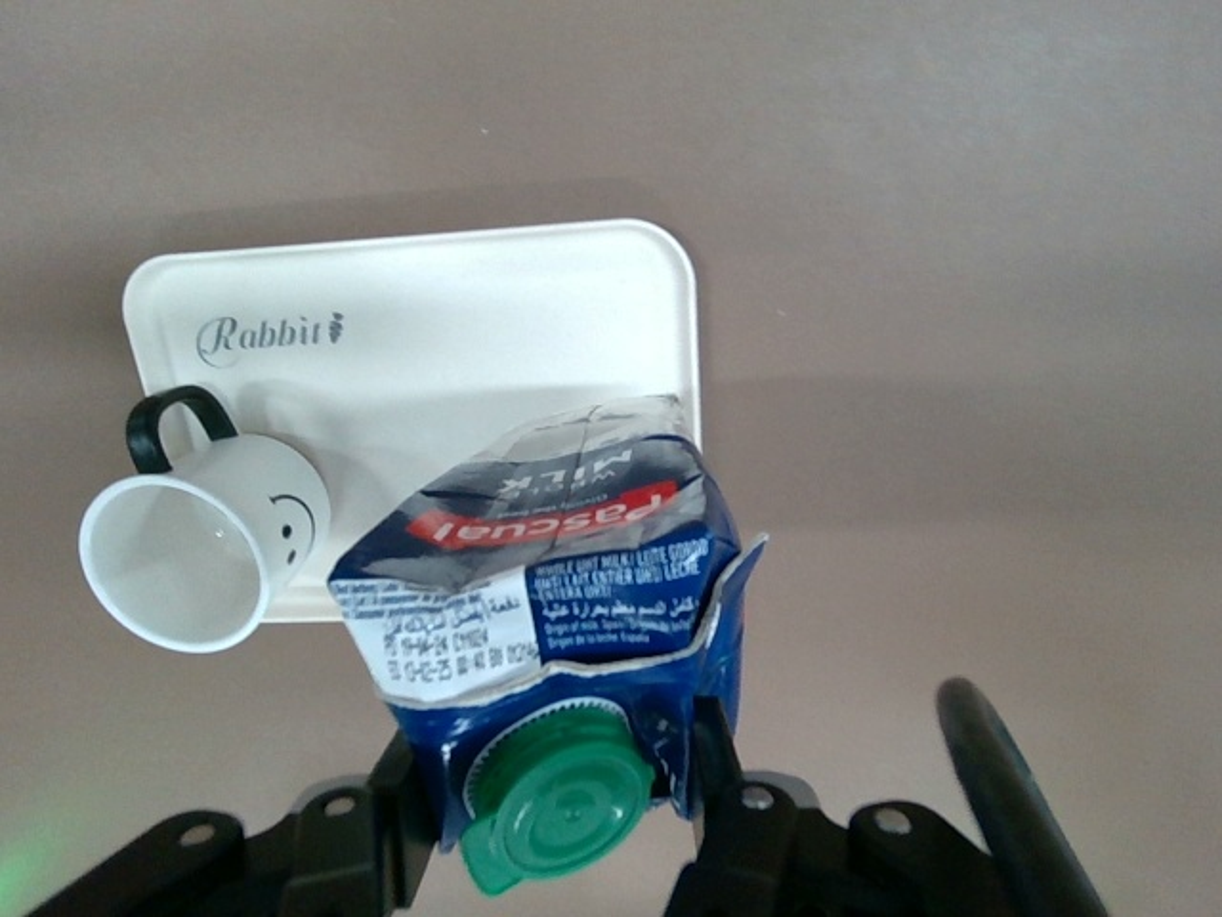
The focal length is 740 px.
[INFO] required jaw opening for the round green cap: 35 millimetres
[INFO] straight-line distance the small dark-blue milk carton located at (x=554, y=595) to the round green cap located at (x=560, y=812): 39 millimetres
